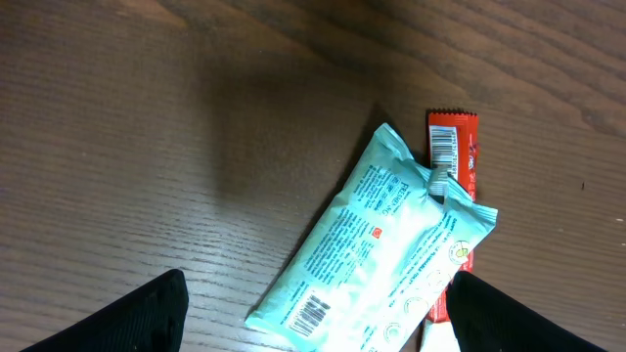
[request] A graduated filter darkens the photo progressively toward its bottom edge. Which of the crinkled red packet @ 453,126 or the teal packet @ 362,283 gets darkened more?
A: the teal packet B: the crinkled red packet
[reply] A
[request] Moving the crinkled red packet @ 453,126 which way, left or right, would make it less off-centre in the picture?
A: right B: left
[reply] B
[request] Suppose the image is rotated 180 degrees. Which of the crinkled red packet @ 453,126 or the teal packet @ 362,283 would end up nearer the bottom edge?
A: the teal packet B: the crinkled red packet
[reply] B
